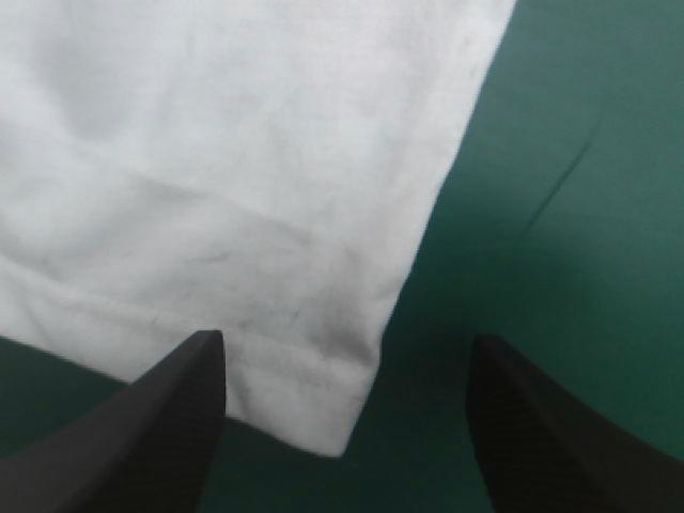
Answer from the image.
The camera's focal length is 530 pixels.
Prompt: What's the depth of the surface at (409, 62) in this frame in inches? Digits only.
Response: 4.3

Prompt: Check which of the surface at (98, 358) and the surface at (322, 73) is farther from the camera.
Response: surface at (98, 358)

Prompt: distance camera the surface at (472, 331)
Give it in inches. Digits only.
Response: 5.0

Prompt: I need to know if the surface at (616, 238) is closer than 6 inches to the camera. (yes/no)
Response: Yes.

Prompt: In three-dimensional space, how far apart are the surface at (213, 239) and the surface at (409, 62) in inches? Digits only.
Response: 2.4

